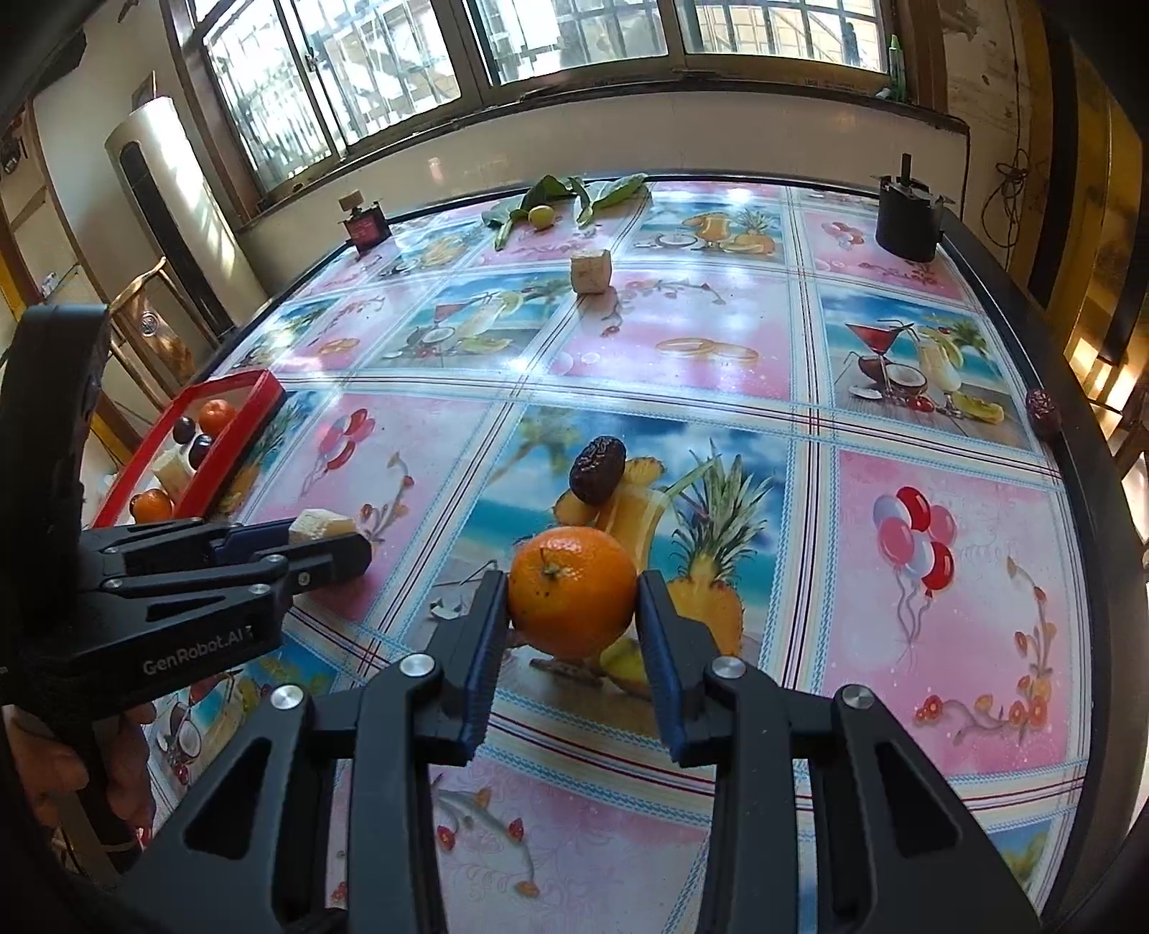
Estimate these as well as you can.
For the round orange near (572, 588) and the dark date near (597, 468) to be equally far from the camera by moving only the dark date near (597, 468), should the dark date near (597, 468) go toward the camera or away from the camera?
toward the camera
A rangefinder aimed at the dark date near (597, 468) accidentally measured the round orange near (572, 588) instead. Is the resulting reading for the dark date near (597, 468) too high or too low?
too low
